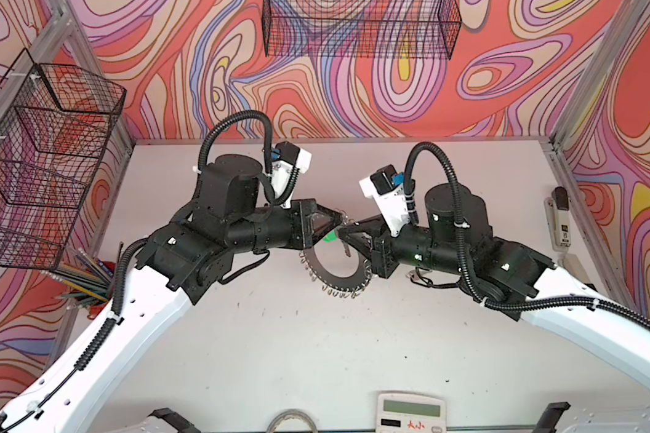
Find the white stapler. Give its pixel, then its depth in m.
(559, 204), 1.057 m
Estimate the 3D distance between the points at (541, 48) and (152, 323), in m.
1.037
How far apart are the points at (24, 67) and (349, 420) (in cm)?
86.1
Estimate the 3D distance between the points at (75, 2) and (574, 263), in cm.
121.0
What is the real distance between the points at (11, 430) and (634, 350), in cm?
58.0
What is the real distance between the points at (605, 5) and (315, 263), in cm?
85.6
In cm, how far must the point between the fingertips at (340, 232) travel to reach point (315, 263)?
8.8
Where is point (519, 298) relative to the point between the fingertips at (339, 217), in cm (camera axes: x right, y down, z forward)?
19.9, 8.0, -16.9
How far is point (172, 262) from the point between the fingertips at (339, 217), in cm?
27.3
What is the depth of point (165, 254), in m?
0.487
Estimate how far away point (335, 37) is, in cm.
105.5
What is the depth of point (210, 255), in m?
0.497
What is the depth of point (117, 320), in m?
0.440
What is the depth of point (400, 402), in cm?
77.6
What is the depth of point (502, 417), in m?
0.798
